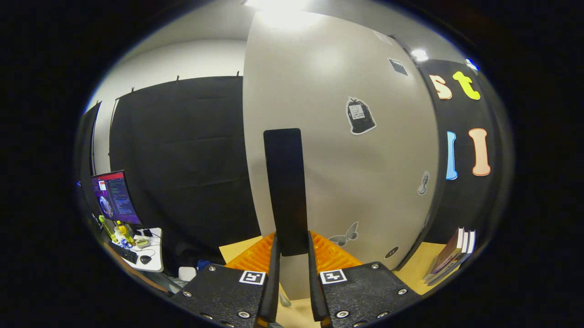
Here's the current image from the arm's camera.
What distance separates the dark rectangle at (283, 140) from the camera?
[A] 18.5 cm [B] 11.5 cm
B
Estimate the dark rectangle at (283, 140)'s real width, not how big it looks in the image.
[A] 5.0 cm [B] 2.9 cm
B
